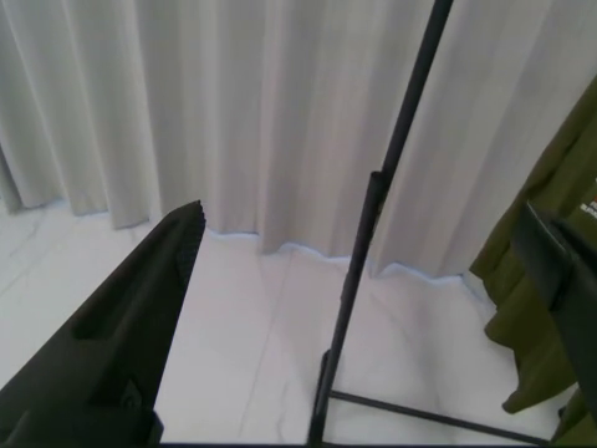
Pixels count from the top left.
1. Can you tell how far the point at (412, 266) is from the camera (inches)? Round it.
59
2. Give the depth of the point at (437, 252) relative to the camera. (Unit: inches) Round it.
56
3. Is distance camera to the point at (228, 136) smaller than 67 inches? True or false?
true
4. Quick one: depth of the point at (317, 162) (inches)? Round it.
53
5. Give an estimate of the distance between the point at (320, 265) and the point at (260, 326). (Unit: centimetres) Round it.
34
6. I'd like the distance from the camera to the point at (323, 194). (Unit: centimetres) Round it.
139
